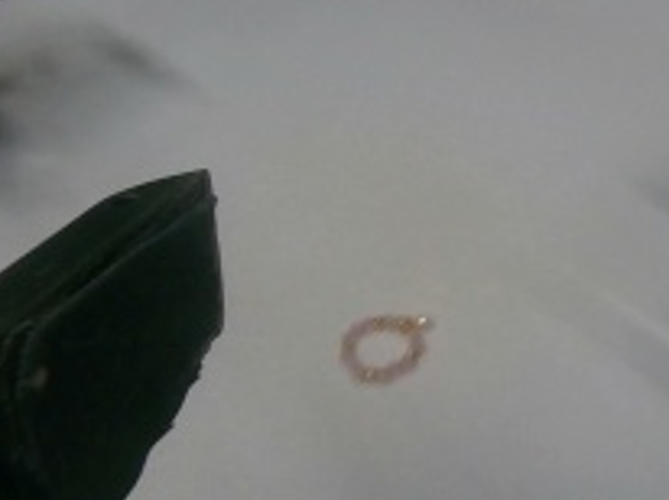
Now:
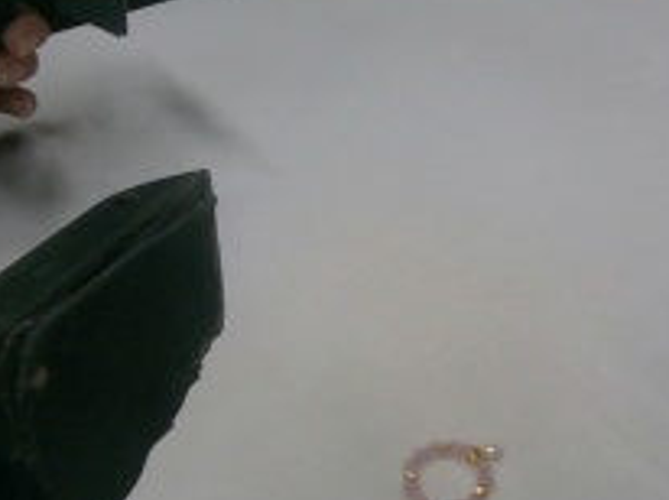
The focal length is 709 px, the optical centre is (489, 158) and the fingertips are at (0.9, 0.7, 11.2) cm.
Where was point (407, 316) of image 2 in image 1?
[344, 217]
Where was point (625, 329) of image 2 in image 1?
[547, 217]
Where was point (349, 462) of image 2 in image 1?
[289, 339]
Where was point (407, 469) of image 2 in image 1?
[344, 340]
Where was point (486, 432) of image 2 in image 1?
[419, 306]
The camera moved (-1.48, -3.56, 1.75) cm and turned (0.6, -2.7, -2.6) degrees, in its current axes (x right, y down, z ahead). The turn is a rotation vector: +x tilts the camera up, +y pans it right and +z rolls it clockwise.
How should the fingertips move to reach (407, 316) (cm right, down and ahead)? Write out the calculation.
In image 1: (344, 217)
Lens distortion: small
With the camera's turn undone = (344, 217) rotated by (-0.6, 2.7, 2.6) degrees = (376, 218)
Shift in y = 218 − 316 = -98 px
Pixels from centre = 218 − 158 = 60 px
Depth = (focal length × move down − pixels from centre × move ahead) / shift = (709 × (-3.56) − 60 × 1.75) / (-98) = (-2524.04 − 105) / (-98) = -2629.04 / (-98) = 26.8 cm
Right of the camera = (x − centre x) × depth / focal length = (407 − 489) × 26.8 / 709 = -3.1 cm
Down from the camera = (y − centre y) × depth / focal length = (316 − 158) × 26.8 / 709 = 6.0 cm
From the fingertips = (right, down, depth) − fingertips = (-3.1, 6.0, 26.8) − (0.9, 0.7, 11.2) = (-4.0, 5.3, 15.6) cm
Between the fingers? no
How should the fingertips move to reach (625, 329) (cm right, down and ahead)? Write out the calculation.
In image 1: (547, 217)
Lens distortion: small
With the camera's turn undone = (547, 217) rotated by (-0.6, 2.7, 2.6) degrees = (578, 228)
Shift in y = 228 − 329 = -101 px
Pixels from centre = 228 − 158 = 70 px
Depth = (focal length × move down − pixels from centre × move ahead) / shift = (709 × (-3.56) − 70 × 1.75) / (-101) = (-2524.04 − 122.5) / (-101) = -2646.54 / (-101) = 26.2 cm
Right of the camera = (x − centre x) × depth / focal length = (625 − 489) × 26.2 / 709 = 5.0 cm
Down from the camera = (y − centre y) × depth / focal length = (329 − 158) × 26.2 / 709 = 6.3 cm
From the fingertips = (right, down, depth) − fingertips = (5.0, 6.3, 26.2) − (0.9, 0.7, 11.2) = (4.1, 5.6, 15.0) cm
Between the fingers? no
